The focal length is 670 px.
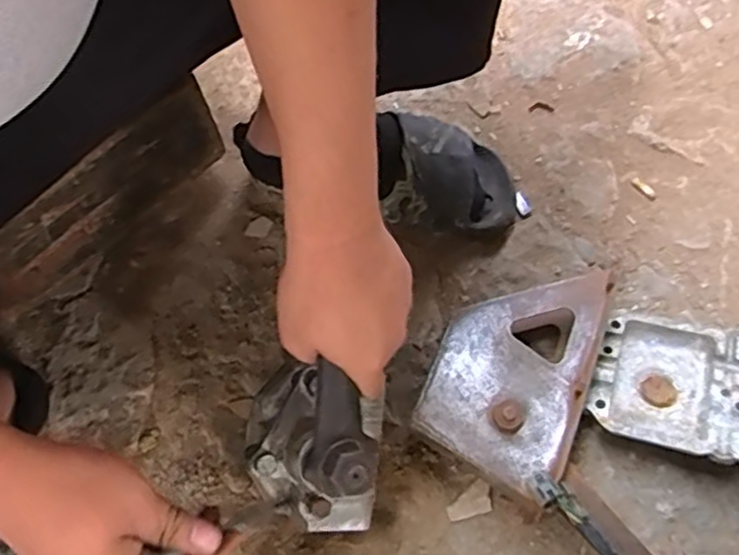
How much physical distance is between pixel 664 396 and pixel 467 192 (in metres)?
0.28

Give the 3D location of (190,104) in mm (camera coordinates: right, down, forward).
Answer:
(-161, -155, 606)

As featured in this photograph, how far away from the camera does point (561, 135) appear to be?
2.542ft

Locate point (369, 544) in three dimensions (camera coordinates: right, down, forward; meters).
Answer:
(0.000, 0.245, 0.616)

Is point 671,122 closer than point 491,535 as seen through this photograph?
No

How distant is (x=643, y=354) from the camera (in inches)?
25.91

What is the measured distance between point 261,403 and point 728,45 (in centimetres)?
70.0

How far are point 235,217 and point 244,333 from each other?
131mm

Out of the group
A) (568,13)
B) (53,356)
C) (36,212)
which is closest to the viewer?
(36,212)

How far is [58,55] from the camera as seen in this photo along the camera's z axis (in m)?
0.36

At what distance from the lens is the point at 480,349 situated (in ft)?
2.00

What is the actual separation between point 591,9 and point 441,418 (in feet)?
1.83

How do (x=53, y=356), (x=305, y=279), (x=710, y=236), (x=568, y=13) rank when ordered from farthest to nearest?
(x=568, y=13) → (x=710, y=236) → (x=53, y=356) → (x=305, y=279)

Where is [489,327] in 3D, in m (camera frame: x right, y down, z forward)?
(0.111, 0.047, 0.616)

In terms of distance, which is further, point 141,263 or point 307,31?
point 141,263

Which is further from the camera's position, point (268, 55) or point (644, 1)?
point (644, 1)

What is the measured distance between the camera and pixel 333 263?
1.333ft

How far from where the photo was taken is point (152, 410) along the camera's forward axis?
2.126ft

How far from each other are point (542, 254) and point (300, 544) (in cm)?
38.0

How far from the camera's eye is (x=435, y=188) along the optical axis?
26.58 inches

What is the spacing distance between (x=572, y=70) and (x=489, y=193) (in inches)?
8.58

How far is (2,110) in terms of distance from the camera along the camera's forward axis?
0.35 m

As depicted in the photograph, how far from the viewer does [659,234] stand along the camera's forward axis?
2.391 ft
